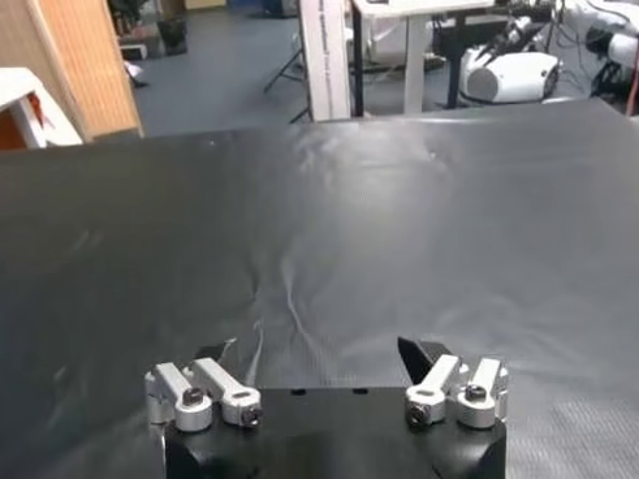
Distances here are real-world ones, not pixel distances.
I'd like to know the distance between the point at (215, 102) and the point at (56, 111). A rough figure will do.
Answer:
Approx. 2.1 m
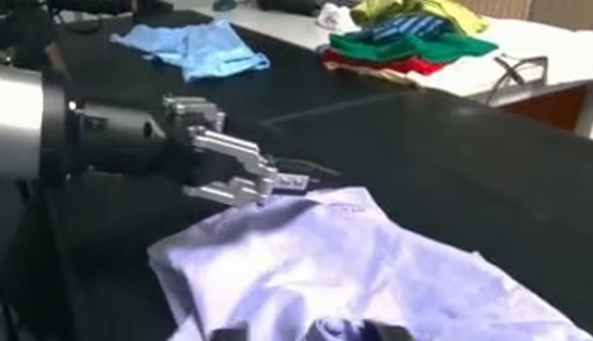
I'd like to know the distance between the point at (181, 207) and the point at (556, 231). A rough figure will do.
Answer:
Approx. 0.3 m
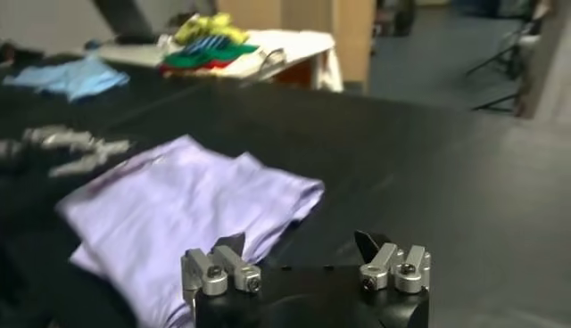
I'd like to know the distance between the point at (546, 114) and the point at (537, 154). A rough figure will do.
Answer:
Approx. 0.8 m
